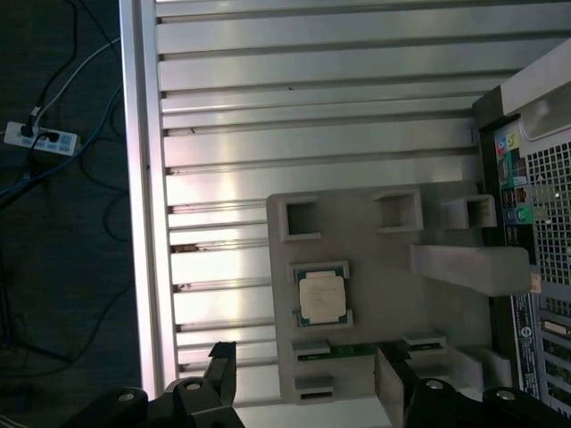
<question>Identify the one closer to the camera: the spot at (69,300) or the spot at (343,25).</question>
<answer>spot at (343,25)</answer>
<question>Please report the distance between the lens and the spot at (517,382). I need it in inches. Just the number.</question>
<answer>13.5</answer>
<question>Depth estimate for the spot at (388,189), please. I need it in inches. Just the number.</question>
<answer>14.1</answer>
